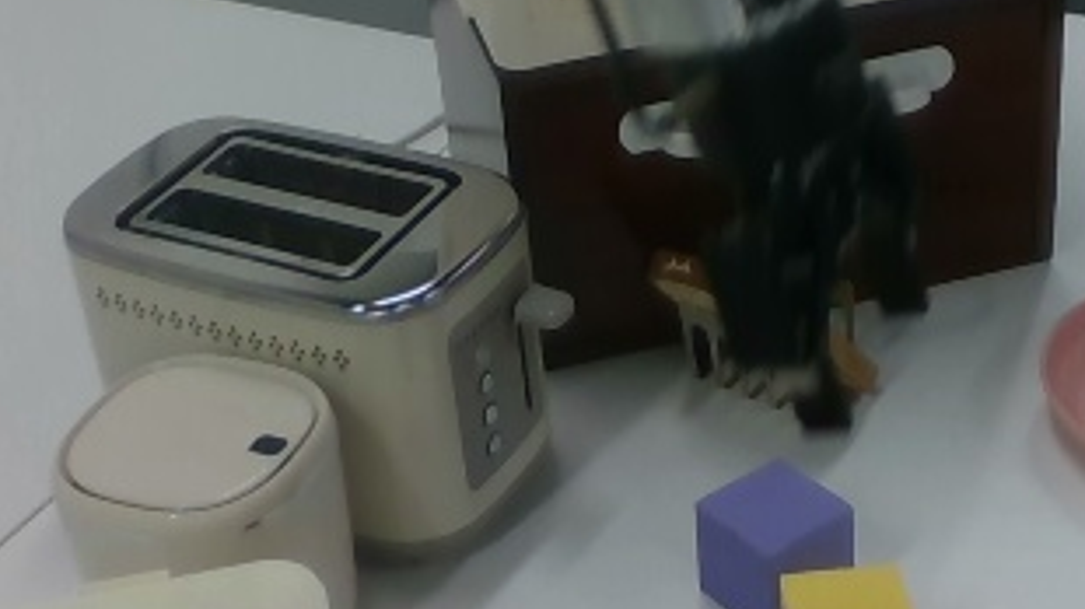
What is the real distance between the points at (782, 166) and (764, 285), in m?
0.052
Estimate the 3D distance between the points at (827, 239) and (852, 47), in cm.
7.6
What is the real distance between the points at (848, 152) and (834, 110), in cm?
4.7
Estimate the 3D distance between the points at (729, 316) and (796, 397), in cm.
5.0
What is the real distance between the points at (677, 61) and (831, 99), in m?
0.062
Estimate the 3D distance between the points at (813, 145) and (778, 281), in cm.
5.4
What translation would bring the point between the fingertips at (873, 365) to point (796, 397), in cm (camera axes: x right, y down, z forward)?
-3.7, 0.9, -4.7
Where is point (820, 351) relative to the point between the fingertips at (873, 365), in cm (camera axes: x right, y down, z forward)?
-2.9, -0.9, -5.9
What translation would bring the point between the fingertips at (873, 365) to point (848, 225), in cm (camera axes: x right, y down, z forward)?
-1.4, -5.9, -2.8
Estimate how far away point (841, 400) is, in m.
0.851
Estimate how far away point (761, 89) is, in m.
0.813
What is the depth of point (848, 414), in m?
0.855
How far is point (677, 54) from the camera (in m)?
0.843
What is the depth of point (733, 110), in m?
0.819
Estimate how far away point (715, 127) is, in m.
0.828
